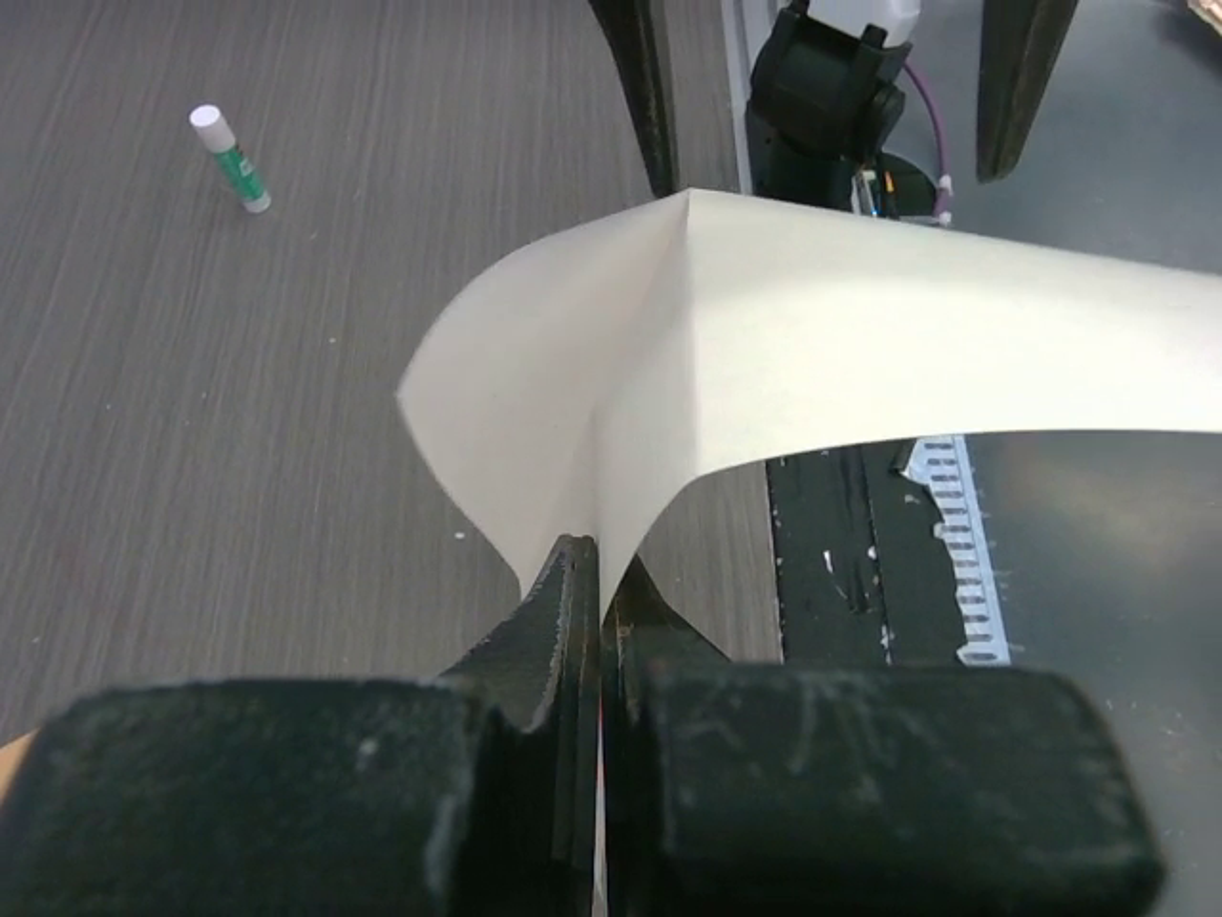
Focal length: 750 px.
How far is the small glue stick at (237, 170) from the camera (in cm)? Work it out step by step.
Actual size ~ 8.2 cm
Endpoints: (199, 108), (262, 211)
Size in pixels = sqrt((262 - 199)**2 + (211 - 108)**2) = 121 px
Depth = focal length * actual size / size in pixels = 750 * 8.2 / 121 = 50.8 cm
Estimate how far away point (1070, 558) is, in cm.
44.4
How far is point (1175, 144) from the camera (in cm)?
57.6
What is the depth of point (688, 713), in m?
0.034
